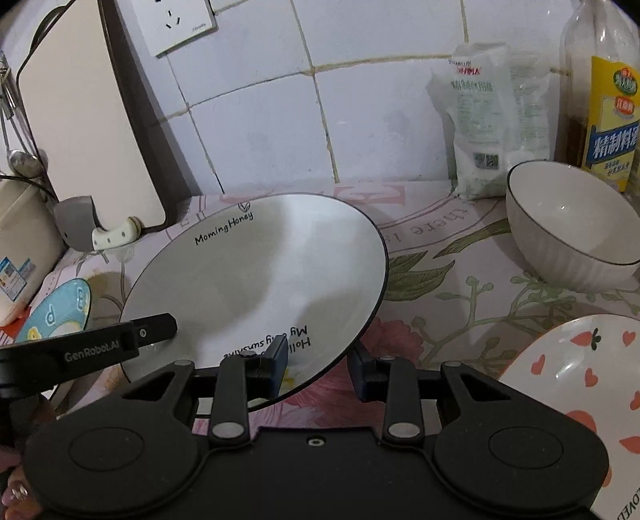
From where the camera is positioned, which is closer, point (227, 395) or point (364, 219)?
point (227, 395)

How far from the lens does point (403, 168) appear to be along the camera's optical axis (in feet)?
0.973

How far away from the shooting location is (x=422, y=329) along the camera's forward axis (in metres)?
0.176

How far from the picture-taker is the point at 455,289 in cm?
18.9

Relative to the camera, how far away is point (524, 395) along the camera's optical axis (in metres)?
0.062

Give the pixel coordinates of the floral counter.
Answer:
(460, 288)

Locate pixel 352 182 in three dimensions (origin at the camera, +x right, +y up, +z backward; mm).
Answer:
(41, 106, -318)

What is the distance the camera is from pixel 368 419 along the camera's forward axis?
5.76 inches

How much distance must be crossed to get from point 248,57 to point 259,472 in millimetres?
323

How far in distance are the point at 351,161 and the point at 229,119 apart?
14.5cm

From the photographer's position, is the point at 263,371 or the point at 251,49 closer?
the point at 263,371

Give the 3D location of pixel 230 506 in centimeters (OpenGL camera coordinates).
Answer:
(-1.4, -3.8, -3.7)

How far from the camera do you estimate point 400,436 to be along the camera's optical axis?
0.182ft

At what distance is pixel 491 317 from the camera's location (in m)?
0.167

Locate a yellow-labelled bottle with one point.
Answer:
[604, 100]

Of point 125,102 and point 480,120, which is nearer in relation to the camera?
point 480,120

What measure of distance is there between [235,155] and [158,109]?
4.81 inches

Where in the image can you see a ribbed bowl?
[572, 236]

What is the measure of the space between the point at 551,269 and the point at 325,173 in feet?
0.831

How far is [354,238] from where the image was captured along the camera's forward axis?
0.674ft
